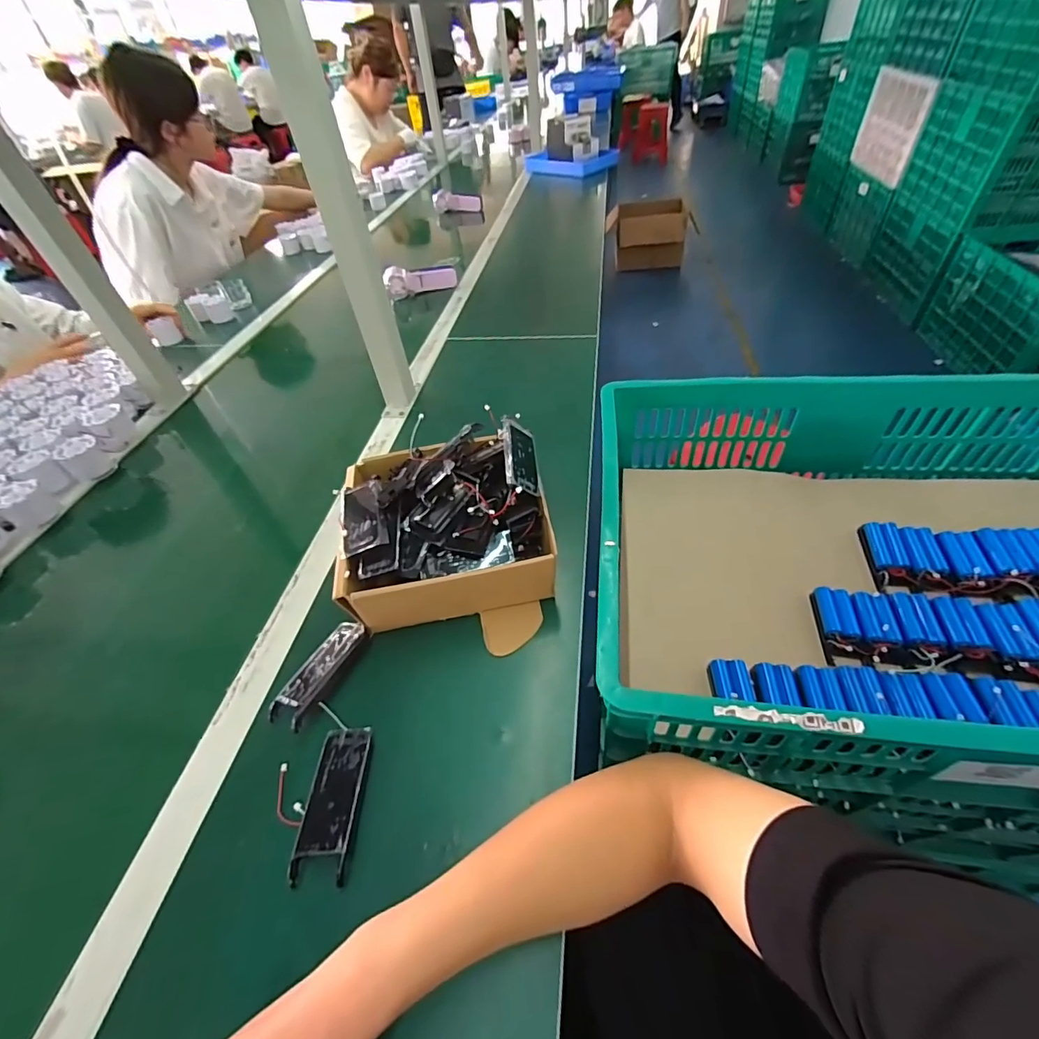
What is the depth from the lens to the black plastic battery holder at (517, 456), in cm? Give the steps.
Edges: (514, 418), (524, 492)
Real size across the line of sight ≈ 8.3 cm
Size in the image = √((524 - 514)² + (492 - 418)²) = 75 px
Focal length ≈ 460 px
Distance from the camera = focal length · real size / size in the image = 460 · 8.3 / 75 = 50.9 cm
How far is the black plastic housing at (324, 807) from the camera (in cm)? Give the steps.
Edges: (329, 732), (295, 887)
Real size across the line of sight ≈ 12.8 cm
Size in the image = √((329 - 295)² + (887 - 732)²) = 159 px
Distance from the camera = focal length · real size / size in the image = 460 · 12.8 / 159 = 37.0 cm
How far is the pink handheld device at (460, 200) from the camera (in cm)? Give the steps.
Edges: (432, 201), (482, 201)
Real size across the line of sight ≈ 16.8 cm
Size in the image = 482 - 432 = 50 px
Distance from the camera = focal length · real size / size in the image = 460 · 16.8 / 50 = 154.6 cm
